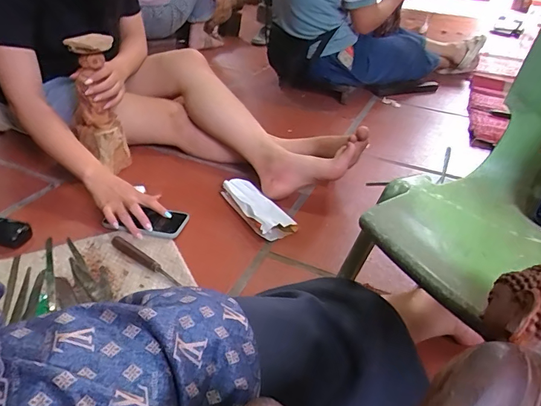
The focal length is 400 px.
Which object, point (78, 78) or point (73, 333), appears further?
point (78, 78)

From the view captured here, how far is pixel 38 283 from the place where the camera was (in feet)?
2.16

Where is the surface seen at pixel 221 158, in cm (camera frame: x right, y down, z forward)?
(-12.3, -11.2, 101.2)

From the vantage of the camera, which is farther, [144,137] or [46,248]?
[144,137]

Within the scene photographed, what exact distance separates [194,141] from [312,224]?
382 millimetres

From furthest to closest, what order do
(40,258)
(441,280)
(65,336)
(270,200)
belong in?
1. (270,200)
2. (40,258)
3. (441,280)
4. (65,336)

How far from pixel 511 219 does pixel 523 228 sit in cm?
1.7

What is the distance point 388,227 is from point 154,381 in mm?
257

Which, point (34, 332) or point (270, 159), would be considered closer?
point (34, 332)

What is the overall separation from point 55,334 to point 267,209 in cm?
56.7

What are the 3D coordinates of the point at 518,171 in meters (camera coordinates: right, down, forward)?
(0.320, -0.041, 0.517)

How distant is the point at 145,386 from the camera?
31.3 cm

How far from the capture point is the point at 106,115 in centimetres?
87.3

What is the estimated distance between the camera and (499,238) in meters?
0.42

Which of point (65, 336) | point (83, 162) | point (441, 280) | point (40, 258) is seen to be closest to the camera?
point (65, 336)

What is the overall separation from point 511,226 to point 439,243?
121 millimetres

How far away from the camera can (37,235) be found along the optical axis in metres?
0.75

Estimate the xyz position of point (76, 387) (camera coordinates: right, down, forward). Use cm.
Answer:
(-13.7, 13.0, 28.2)

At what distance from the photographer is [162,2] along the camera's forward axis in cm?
151.4

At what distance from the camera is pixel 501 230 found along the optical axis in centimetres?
43.8

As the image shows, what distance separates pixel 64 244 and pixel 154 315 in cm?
48.9

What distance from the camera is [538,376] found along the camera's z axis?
23.2 centimetres

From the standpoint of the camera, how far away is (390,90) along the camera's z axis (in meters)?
1.47
